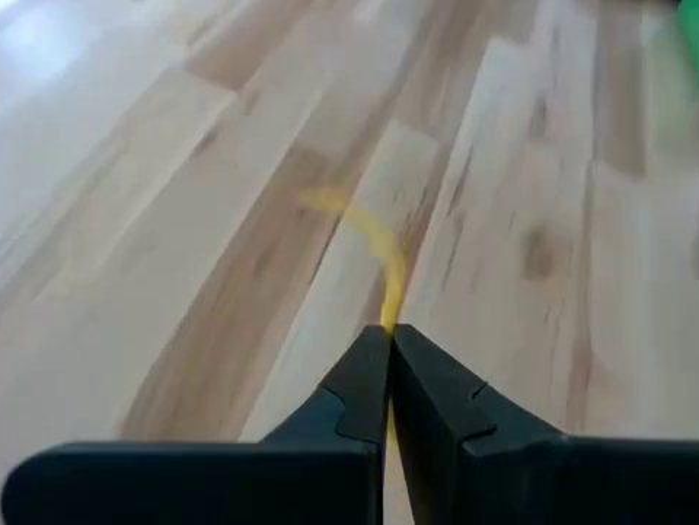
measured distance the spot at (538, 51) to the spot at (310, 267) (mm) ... 280
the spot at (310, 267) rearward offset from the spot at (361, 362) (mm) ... 145
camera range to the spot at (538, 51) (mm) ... 374
